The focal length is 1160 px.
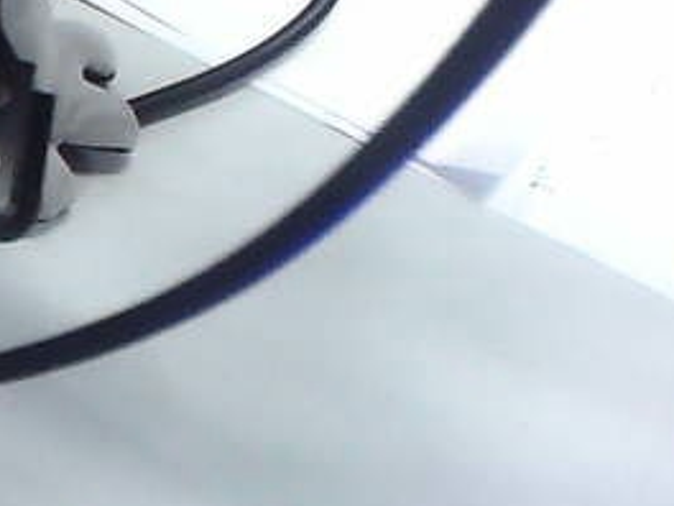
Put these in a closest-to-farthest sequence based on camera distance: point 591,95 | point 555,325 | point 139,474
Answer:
point 139,474
point 555,325
point 591,95

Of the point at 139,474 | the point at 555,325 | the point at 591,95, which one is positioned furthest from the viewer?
the point at 591,95

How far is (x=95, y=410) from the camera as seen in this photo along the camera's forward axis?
11.83 inches

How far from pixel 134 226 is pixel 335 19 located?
0.094 metres

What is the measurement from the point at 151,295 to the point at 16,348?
0.039 meters

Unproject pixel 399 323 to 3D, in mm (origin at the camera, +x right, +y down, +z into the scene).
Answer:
(17, 19, 316)

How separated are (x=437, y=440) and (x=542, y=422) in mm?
27

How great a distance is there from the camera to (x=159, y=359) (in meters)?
0.308

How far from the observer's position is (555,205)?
33.5cm

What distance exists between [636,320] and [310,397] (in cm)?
8.9

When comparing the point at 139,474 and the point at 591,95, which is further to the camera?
the point at 591,95

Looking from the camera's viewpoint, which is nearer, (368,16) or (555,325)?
(555,325)

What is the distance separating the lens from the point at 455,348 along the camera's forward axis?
12.33 inches

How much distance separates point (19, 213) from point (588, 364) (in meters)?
0.175

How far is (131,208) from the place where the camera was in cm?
32.9

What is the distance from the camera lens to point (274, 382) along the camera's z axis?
30.6 centimetres

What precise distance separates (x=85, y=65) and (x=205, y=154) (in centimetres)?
4.4

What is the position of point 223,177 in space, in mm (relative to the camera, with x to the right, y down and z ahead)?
(-33, -22, 334)

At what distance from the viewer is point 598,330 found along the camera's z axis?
31.8 cm

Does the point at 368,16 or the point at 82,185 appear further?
the point at 368,16

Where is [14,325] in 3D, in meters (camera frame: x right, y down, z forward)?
(-0.088, 0.020, 0.310)

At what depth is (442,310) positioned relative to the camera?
12.53 inches

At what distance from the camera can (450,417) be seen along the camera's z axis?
304 mm
